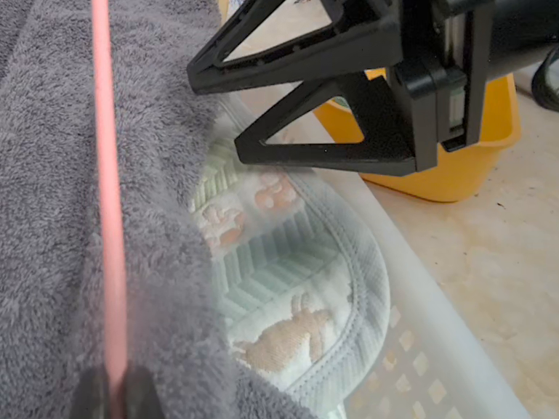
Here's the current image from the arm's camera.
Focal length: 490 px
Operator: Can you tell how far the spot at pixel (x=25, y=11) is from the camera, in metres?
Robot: Estimated at 0.241m.
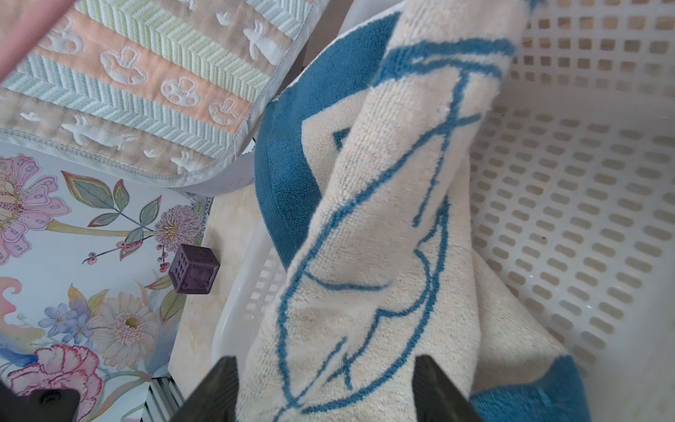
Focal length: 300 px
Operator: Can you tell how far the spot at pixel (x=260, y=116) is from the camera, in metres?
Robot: Estimated at 0.270m.
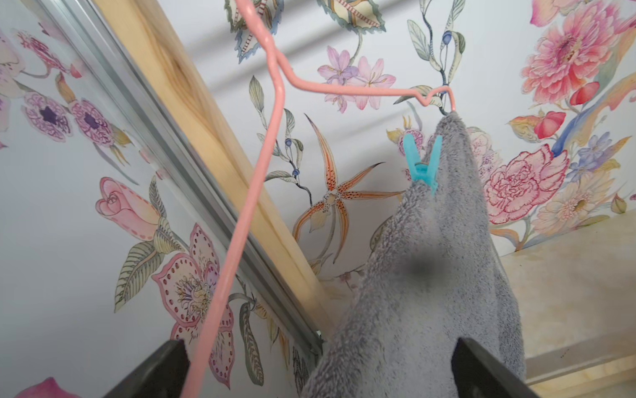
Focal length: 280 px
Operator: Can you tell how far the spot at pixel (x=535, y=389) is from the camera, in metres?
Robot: Estimated at 0.362m.
